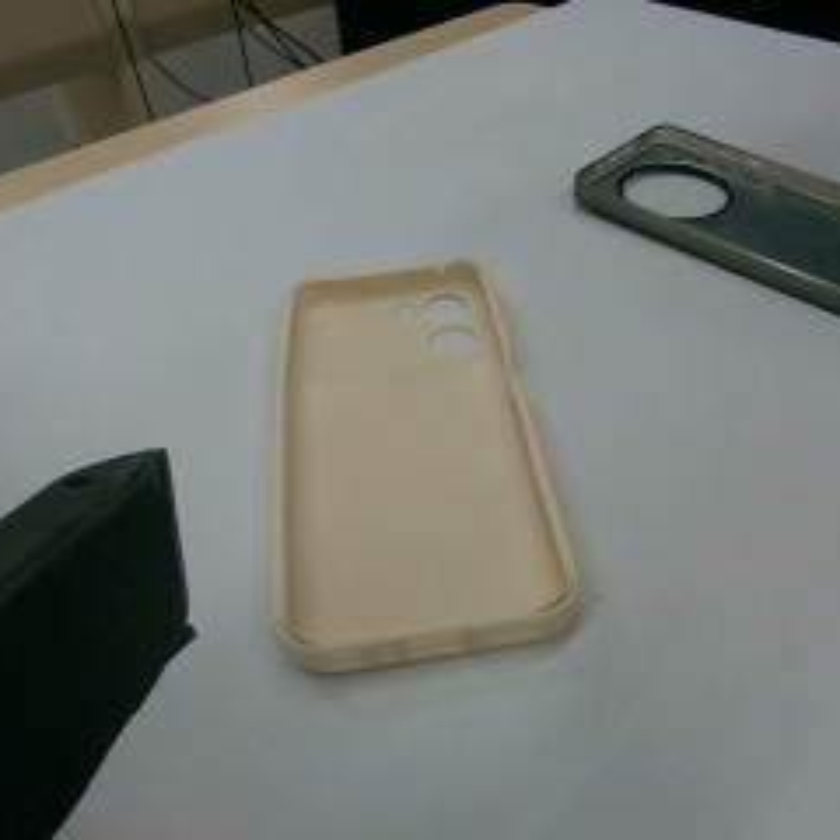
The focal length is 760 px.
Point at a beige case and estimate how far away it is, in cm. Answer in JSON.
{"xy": [428, 568], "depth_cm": 21.6}
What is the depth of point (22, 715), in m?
0.06
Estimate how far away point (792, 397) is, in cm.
26.5
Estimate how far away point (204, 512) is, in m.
0.23
